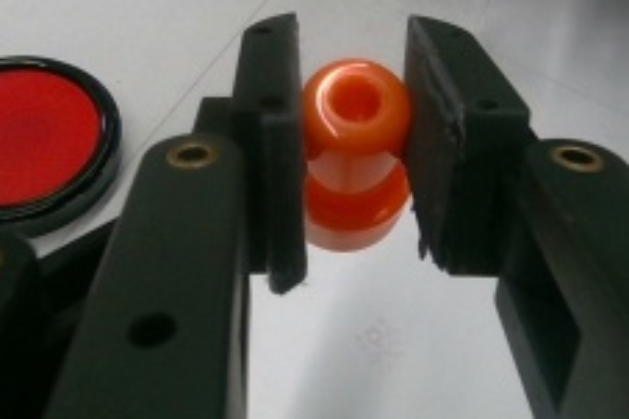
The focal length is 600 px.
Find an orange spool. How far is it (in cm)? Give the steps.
Pixel: (356, 109)
Edges: (356, 59), (356, 248)
Apparent size = 248 - 59 = 189 px
Actual size: about 3.7 cm
Depth = focal length * actual size / apparent size = 600 * 3.7 / 189 = 11.7 cm
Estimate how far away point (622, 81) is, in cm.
28.7
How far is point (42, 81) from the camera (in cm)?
21.3
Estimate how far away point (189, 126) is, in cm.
22.7
